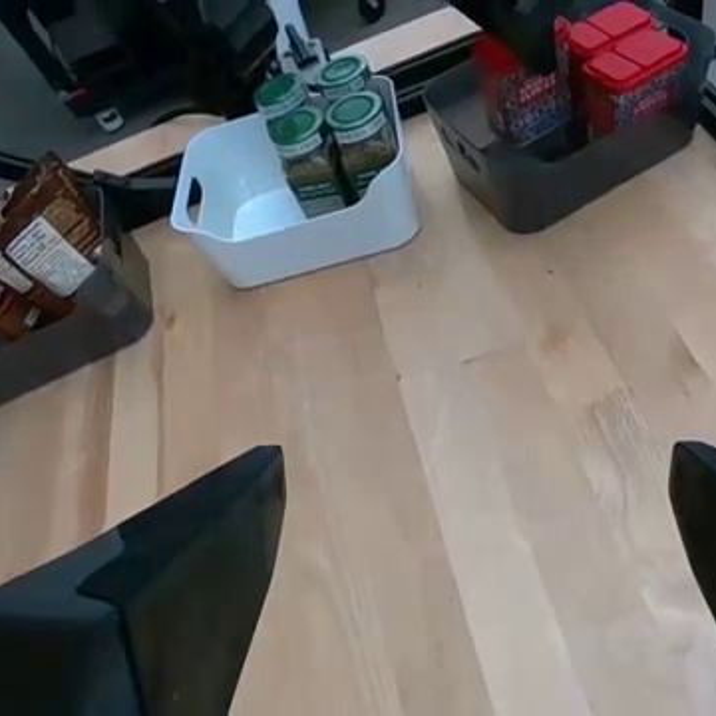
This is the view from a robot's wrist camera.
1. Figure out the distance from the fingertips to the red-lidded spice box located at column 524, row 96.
Approximately 16.9 in.
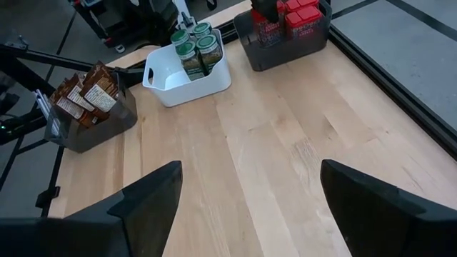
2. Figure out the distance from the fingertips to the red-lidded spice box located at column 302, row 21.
Approximately 17.6 in.
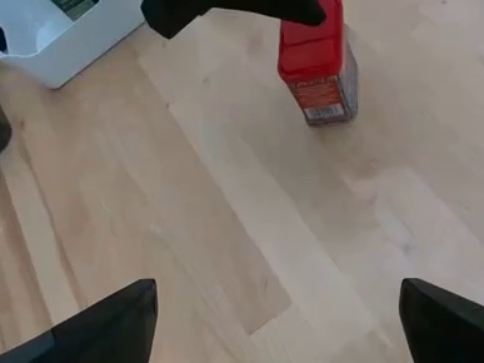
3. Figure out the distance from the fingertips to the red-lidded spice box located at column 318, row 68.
Approximately 8.8 in.
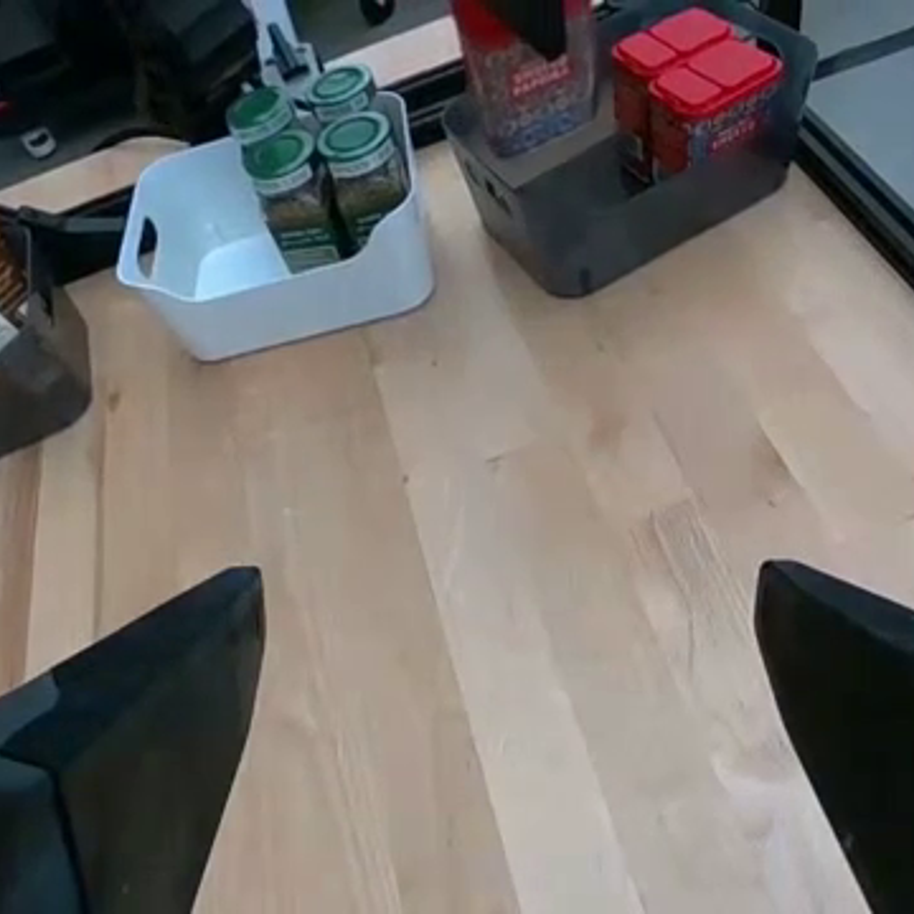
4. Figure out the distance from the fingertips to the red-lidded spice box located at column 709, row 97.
Approximately 17.3 in.
